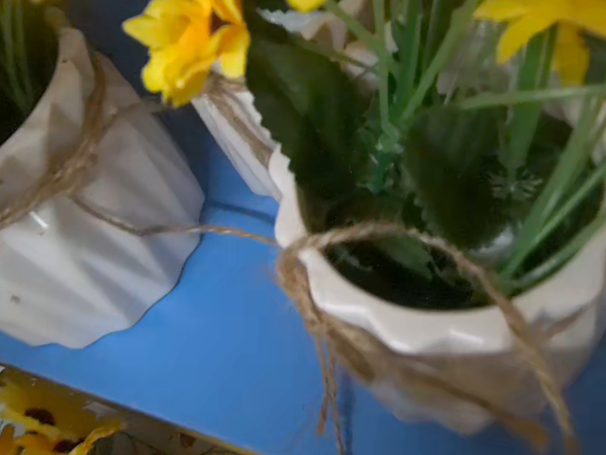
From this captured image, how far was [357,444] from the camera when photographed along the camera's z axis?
0.551 ft

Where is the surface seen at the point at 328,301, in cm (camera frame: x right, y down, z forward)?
(0.6, 1.4, 10.5)

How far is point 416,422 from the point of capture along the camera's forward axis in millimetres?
163

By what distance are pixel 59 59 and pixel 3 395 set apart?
0.123 metres

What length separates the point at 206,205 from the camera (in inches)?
9.01

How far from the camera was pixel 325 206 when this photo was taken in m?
0.114

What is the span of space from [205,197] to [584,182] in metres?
0.167

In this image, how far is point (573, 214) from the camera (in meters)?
0.097

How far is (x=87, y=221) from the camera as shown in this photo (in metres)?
0.176

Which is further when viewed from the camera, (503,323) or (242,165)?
(242,165)

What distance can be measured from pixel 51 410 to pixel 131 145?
106mm

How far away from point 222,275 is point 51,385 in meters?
0.075

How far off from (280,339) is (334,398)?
0.030m

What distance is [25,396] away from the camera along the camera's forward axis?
0.223m

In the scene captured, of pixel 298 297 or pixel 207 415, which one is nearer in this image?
pixel 298 297

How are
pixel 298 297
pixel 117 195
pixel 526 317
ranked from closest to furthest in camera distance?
1. pixel 526 317
2. pixel 298 297
3. pixel 117 195

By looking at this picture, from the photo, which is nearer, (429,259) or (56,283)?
(429,259)

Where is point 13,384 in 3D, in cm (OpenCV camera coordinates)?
(-10.9, 5.6, 22.7)

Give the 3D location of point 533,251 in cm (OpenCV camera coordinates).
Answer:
(4.8, 0.5, 10.2)

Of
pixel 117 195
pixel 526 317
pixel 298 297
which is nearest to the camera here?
pixel 526 317

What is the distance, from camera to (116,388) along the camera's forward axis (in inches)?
8.10

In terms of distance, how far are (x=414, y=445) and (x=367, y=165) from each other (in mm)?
93

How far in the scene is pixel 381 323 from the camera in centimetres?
9.9
